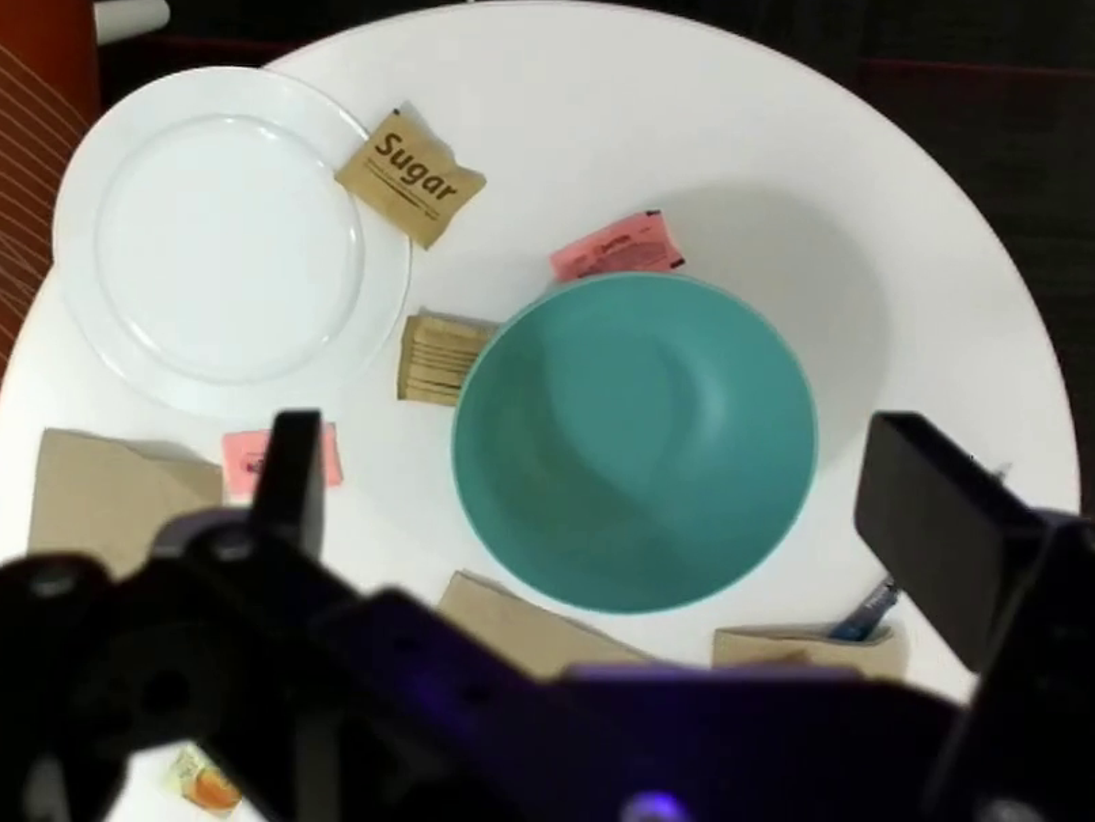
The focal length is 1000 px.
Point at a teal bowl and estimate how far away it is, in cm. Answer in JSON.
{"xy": [639, 412], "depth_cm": 53.2}
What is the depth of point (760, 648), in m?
0.55
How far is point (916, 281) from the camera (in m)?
0.51
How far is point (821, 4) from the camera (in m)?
1.20
